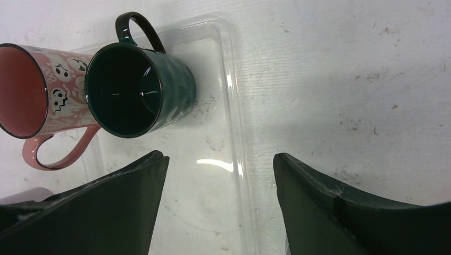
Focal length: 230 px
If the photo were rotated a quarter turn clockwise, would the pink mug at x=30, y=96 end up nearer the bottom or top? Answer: top
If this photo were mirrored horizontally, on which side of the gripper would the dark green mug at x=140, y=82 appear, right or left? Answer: right
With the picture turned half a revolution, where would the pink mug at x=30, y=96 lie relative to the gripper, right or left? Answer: right
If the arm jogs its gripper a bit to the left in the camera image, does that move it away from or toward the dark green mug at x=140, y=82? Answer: toward
